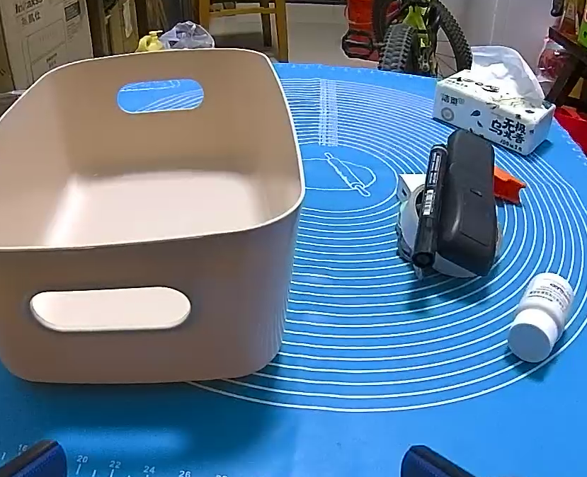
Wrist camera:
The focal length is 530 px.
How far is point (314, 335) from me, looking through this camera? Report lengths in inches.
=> 13.4
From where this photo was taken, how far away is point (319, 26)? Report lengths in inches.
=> 109.7
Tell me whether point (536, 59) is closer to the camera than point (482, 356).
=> no
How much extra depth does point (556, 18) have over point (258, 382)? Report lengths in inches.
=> 43.0
